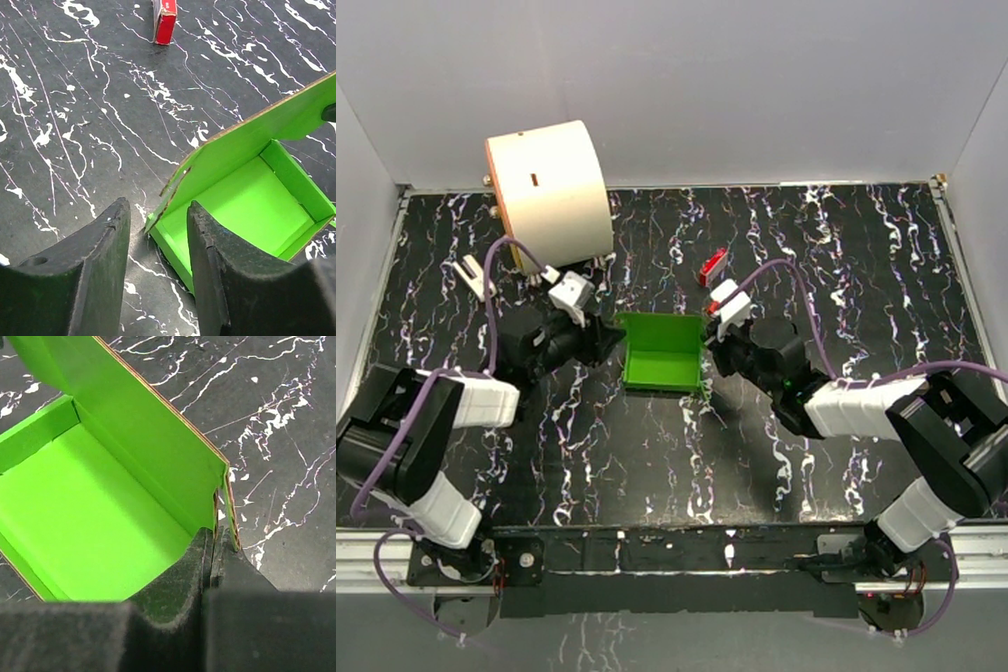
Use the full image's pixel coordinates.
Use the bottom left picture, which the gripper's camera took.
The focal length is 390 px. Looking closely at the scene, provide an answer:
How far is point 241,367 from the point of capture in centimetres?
27.0

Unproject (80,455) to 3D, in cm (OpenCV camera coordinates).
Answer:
(-5.0, -2.9, 24.6)

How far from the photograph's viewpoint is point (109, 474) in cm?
24.1

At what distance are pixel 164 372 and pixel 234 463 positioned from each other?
83mm

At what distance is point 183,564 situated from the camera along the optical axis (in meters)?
0.103

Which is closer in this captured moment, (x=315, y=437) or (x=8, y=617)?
(x=8, y=617)

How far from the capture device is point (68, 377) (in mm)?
197

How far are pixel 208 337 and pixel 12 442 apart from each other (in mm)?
151

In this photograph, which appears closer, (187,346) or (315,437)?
(315,437)

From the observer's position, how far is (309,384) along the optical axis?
26.3cm

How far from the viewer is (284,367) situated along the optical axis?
0.269 m

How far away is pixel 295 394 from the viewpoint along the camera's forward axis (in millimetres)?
261

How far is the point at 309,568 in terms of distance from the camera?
22.0 centimetres

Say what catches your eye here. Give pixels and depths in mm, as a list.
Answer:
- paper box (78, 504): 236 mm

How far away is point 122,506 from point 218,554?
131 millimetres

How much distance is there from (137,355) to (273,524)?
149mm

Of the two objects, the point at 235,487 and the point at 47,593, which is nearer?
the point at 47,593

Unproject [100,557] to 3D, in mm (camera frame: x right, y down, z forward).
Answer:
(-36, 29, 226)
